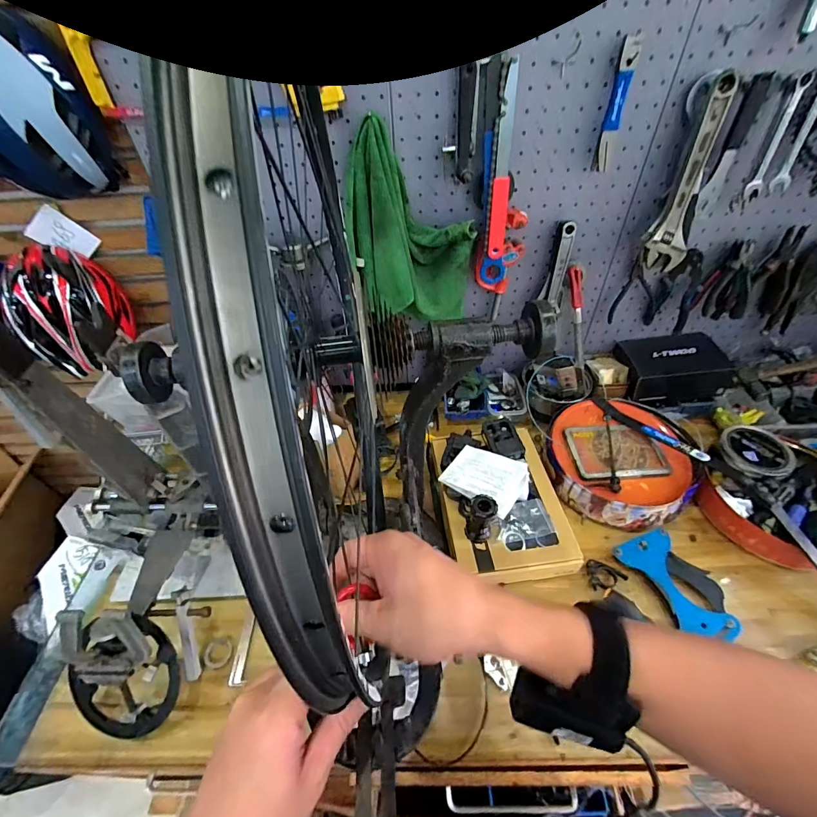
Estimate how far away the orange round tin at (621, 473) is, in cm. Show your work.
Opposite edges: (547, 464), (696, 464)
Physical span ≈ 31.6 cm
Apparent span = 696 - 547 = 149 px
Focal length ≈ 390 px
Depth = focal length · physical span / apparent span = 390 · 31.6 / 149 = 82.7 cm
